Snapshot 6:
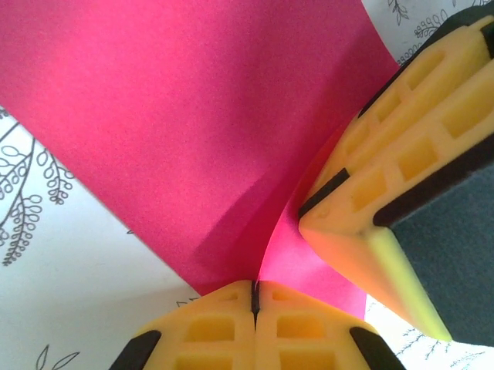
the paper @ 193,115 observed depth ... 3.2 inches
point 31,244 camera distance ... 2.9 inches
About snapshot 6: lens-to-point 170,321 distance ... 2.7 inches
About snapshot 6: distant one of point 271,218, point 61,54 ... point 271,218
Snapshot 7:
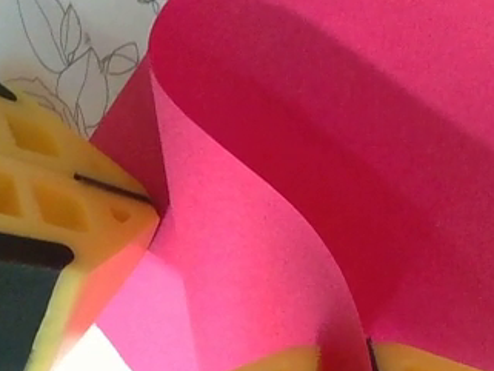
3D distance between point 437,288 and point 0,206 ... 3.0 inches
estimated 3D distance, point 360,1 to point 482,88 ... 1.0 inches
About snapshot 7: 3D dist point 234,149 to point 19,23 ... 2.6 inches
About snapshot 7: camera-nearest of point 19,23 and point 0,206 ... point 0,206
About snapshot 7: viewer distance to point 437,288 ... 4.2 inches
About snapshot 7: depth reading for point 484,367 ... 4.1 inches
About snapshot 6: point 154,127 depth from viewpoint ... 3.1 inches
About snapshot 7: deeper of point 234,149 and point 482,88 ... point 234,149
